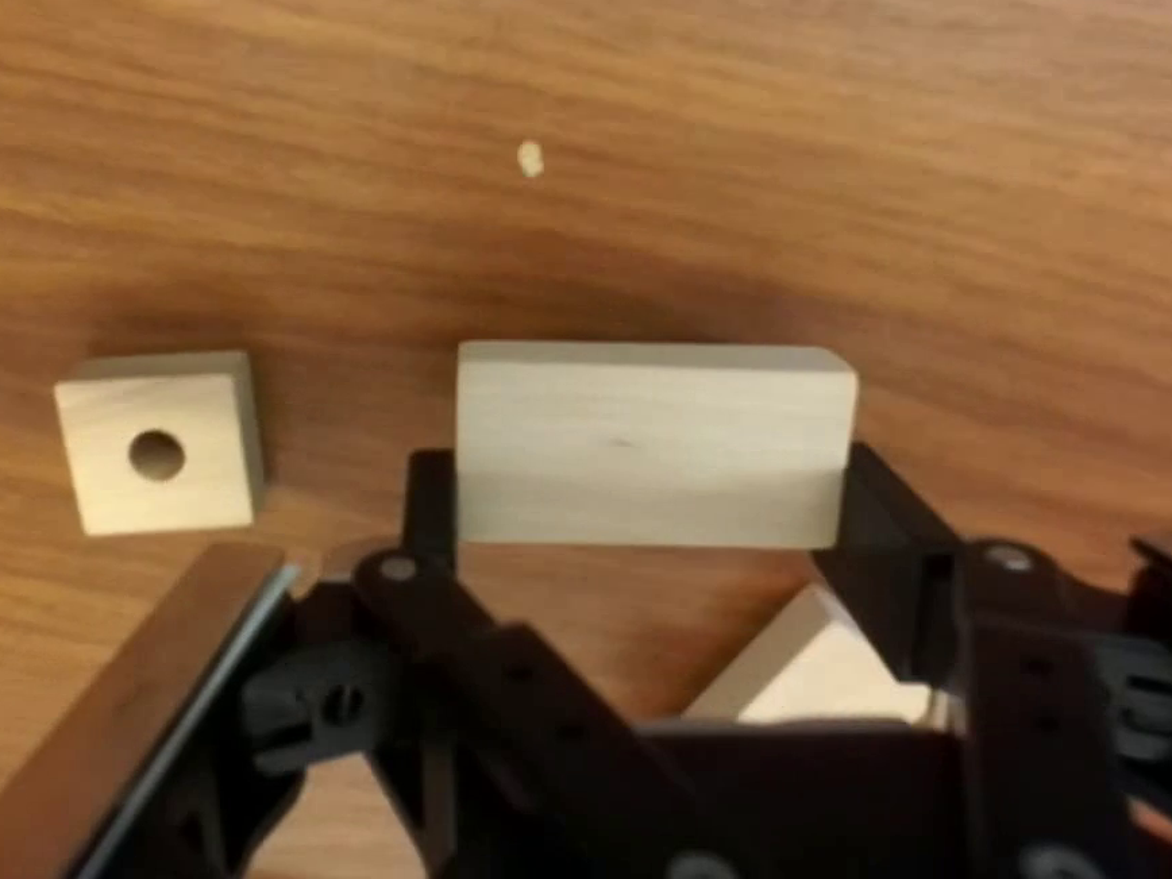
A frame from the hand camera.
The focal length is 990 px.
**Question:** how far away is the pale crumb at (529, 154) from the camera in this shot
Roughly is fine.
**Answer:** Approx. 17 cm.

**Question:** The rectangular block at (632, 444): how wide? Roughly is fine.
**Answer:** Approx. 3 cm.

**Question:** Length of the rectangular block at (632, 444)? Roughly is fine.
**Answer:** Approx. 6 cm.

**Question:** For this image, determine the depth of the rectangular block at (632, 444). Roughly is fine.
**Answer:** Approx. 15 cm.

